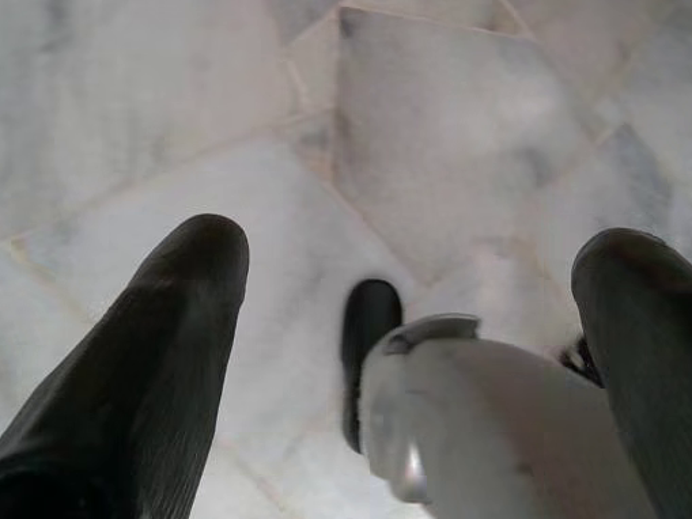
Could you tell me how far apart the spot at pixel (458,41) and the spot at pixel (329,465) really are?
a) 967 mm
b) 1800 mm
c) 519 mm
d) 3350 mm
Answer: c) 519 mm
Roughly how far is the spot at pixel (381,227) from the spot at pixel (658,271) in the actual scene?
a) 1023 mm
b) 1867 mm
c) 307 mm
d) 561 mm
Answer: d) 561 mm
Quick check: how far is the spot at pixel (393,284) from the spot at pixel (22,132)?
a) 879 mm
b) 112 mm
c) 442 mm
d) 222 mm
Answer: c) 442 mm
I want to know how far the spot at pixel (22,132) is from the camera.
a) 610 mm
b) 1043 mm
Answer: a) 610 mm
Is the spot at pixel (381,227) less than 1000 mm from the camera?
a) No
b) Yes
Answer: b) Yes
